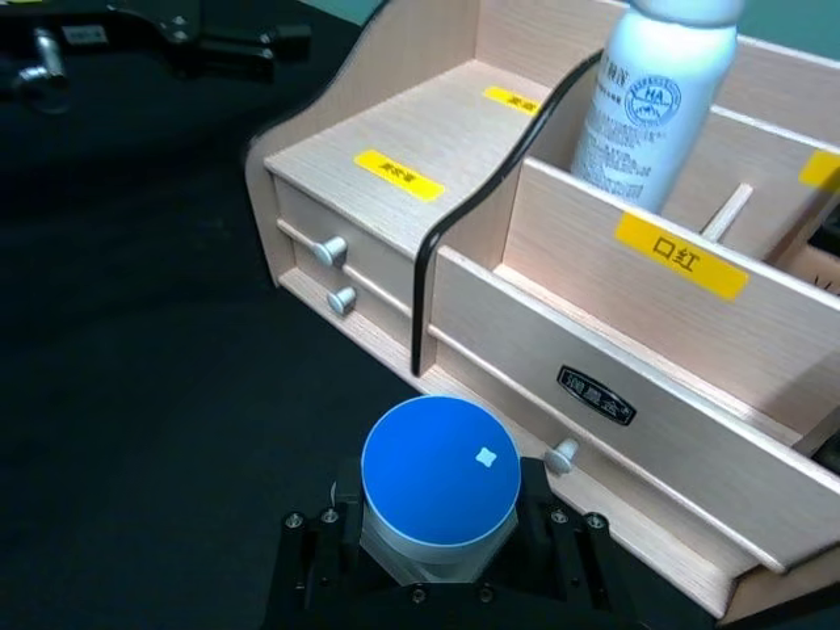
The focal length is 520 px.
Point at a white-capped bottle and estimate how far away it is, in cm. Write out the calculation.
Location: (670, 53)
Endpoints: (601, 63), (708, 111)
Apparent size = √((708 − 601)² + (111 − 63)²) = 117 px
Physical size ≈ 4.2 cm
Distance = focal length × physical size / apparent size = 520 × 4.2 / 117 = 18.7 cm
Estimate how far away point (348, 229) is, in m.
0.238
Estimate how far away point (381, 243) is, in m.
0.227
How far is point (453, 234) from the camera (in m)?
0.208
